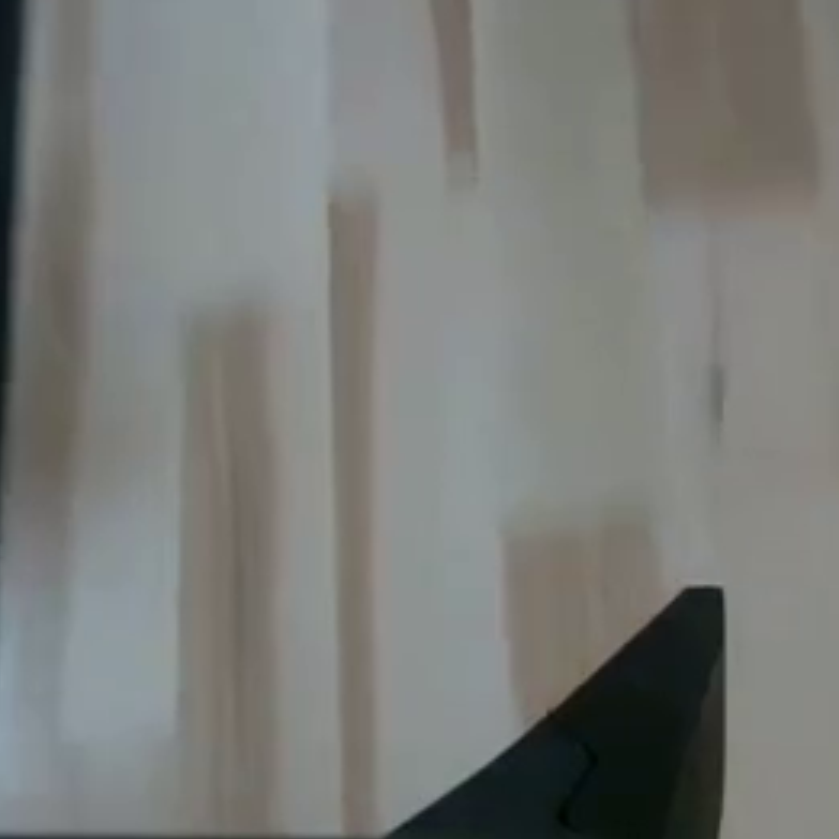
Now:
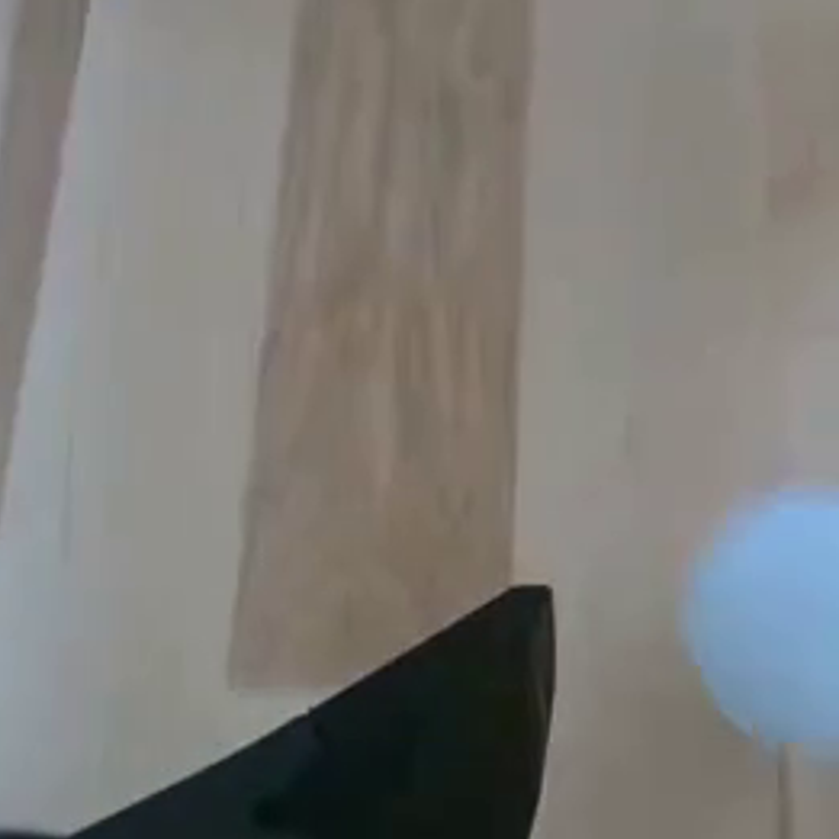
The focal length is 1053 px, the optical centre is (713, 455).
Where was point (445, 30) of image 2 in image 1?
out of view
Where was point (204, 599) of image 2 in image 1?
[602, 109]
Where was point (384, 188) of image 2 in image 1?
out of view
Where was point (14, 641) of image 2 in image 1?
[478, 152]
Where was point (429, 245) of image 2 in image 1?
out of view
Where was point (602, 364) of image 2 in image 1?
out of view
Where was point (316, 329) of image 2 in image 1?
out of view
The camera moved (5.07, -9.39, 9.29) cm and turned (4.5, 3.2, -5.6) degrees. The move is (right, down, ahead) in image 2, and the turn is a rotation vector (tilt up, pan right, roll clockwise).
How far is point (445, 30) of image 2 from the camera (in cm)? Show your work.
Same point in image 1: out of view, so can't triangulate
Depth by eye ≈ 20.6 cm
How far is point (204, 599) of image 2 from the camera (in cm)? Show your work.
Same point in image 1: (602, 109)
Lens distortion: small
Corrected for the turn = (602, 109) rotated by (-4.5, -3.2, 5.6) degrees = (575, 185)
Disparity in y = 185 - 599 = -414 px
Pixels from centre = 185 - 455 = -270 px
Depth = (focal length × move down - pixels from centre × move ahead) / disparity = (1053 × (-9.39) - (-270) × 9.29) / (-414) = (-9887.67 - (-2508.3)) / (-414) = -7379.37 / (-414) = 17.8 cm
